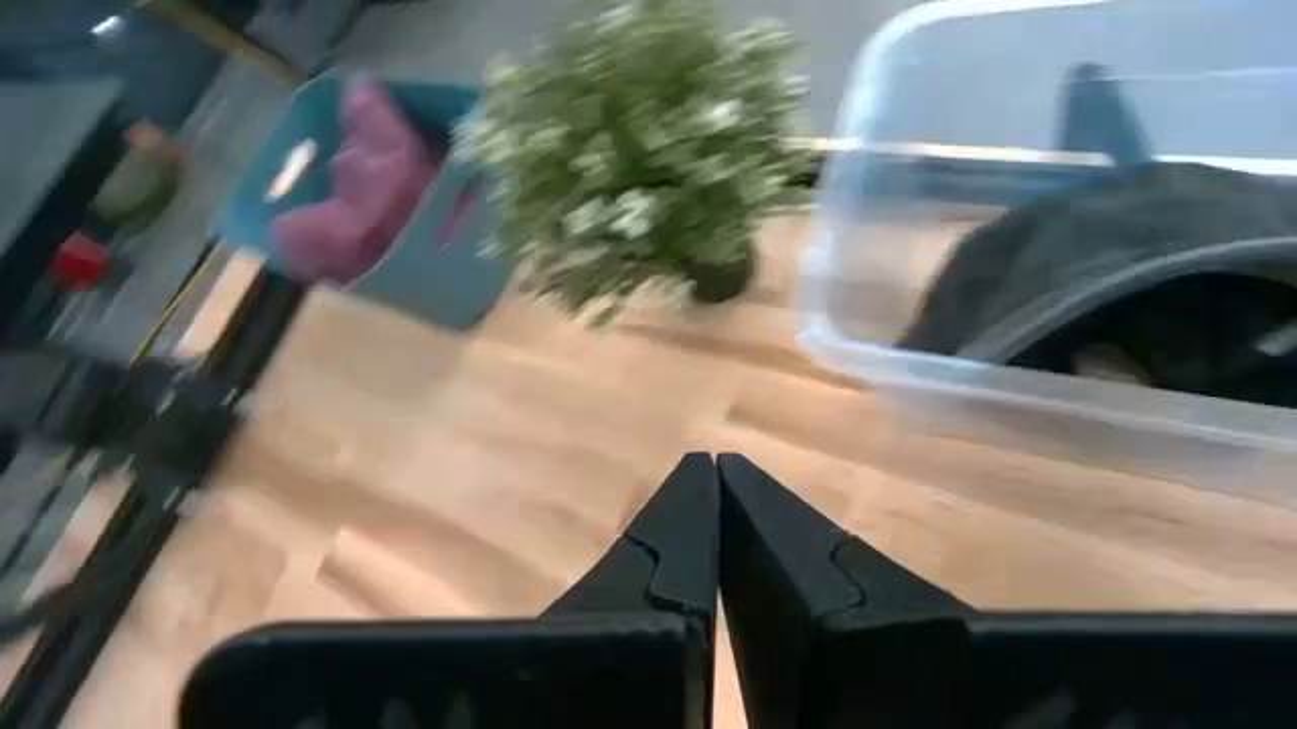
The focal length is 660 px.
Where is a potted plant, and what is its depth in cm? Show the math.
Pixel: (629, 130)
Edge pixels: (496, 182), (793, 131)
Span in the image = √((793 - 496)² + (182 - 131)²) = 301 px
Physical span ≈ 15.2 cm
Depth = focal length · physical span / span in the image = 660 · 15.2 / 301 = 33.3 cm
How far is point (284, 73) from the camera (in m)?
2.38
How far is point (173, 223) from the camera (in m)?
2.89
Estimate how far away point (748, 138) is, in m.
0.32
